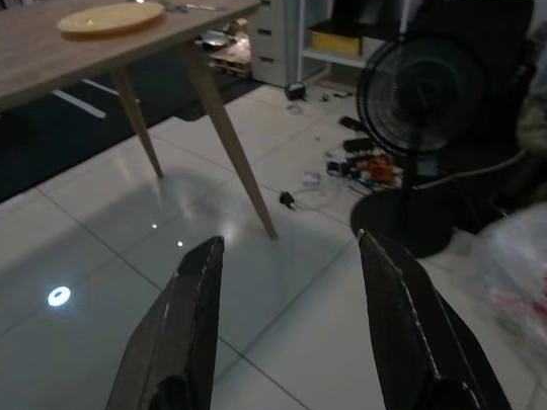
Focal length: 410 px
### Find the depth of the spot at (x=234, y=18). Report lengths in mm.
roughly 837 millimetres

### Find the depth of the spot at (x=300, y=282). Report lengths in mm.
roughly 1153 millimetres

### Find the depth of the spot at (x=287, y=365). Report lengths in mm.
roughly 962 millimetres

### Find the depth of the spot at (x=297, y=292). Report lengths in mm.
roughly 1130 millimetres

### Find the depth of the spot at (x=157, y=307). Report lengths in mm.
roughly 83 millimetres

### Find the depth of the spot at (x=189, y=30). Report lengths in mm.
roughly 766 millimetres

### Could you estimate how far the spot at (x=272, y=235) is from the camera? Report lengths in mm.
roughly 1294 millimetres

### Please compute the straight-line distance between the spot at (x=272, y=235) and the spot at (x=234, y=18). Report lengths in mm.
roughly 666 millimetres

